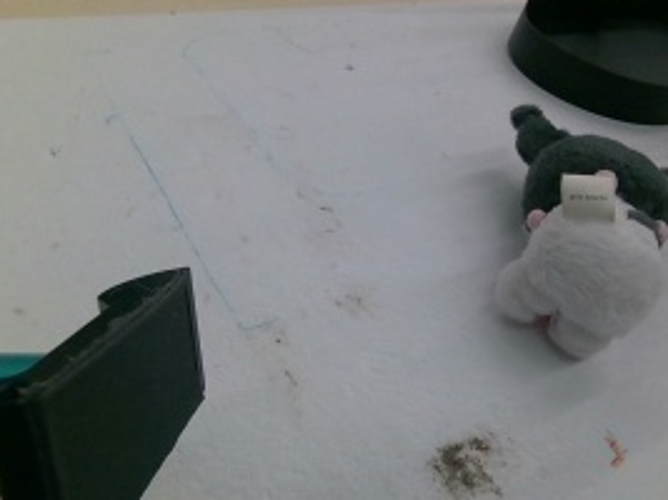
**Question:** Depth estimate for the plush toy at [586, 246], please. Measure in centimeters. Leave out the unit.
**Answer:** 17.4

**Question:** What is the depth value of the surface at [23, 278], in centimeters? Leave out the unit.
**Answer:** 20.3

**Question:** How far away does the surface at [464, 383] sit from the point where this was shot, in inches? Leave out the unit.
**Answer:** 7.4

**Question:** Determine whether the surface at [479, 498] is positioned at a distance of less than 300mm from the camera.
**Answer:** Yes.

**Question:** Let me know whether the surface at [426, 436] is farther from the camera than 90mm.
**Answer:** Yes.

